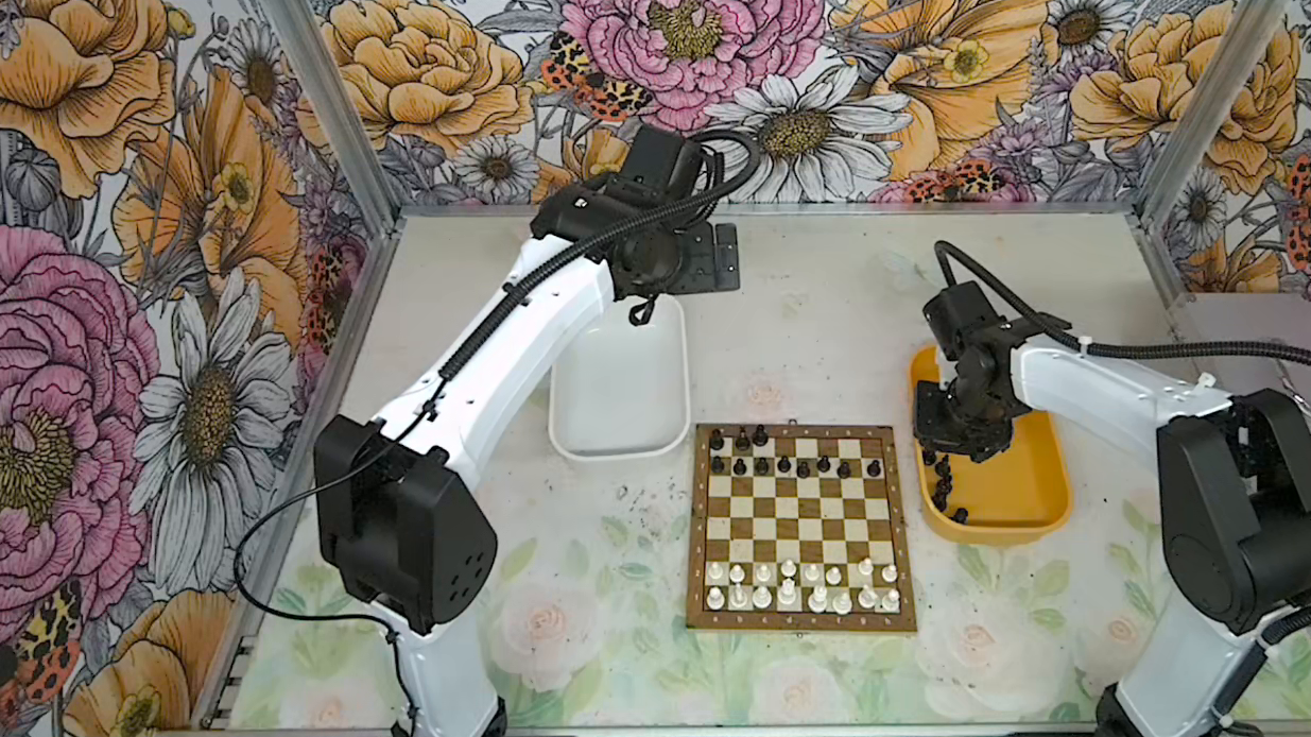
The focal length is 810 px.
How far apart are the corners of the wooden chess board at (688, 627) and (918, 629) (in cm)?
23.9
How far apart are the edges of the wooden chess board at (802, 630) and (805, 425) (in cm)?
23.5
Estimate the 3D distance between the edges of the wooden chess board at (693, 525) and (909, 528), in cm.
24.1
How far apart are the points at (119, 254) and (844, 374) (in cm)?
78.7
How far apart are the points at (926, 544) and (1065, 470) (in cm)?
17.6
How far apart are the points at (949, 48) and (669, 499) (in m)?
0.686
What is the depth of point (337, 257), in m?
1.153
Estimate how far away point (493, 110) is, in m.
1.157
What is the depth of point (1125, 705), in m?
0.656
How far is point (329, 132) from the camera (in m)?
1.122
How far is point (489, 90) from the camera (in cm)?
112.7
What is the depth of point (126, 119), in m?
0.752
